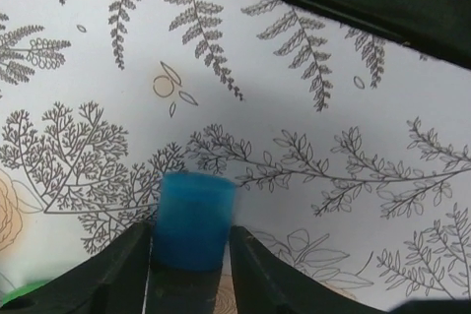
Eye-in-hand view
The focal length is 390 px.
(1) Any idea how wide the blue cap is?
A. 0.026 m
B. 0.014 m
C. 0.097 m
D. 0.051 m
Solution: A. 0.026 m
(2) Please report the distance between the lens and the blue cap.
A. 0.131 m
B. 0.075 m
Solution: A. 0.131 m
